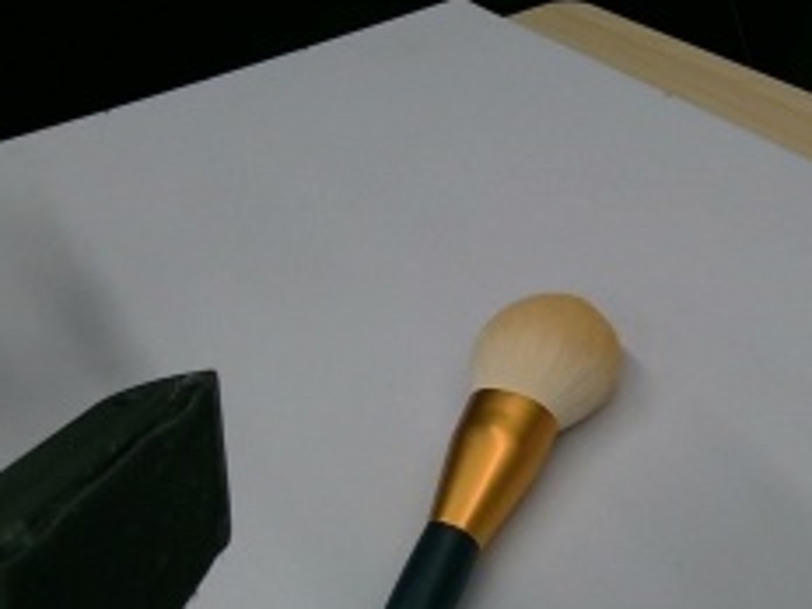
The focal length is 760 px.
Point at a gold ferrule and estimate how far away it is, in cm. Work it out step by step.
Location: (505, 435)
Edge pixels: (459, 525), (523, 397)
Apparent size = sqrt((523 - 459)**2 + (525 - 397)**2) = 143 px
Physical size ~ 4.3 cm
Depth = focal length * physical size / apparent size = 760 * 4.3 / 143 = 22.9 cm
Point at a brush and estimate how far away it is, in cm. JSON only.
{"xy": [547, 355], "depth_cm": 23.5}
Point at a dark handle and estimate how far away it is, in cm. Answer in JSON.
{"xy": [439, 568], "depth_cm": 19.8}
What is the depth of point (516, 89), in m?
0.43
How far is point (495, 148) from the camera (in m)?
0.38
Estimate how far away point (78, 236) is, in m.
0.34
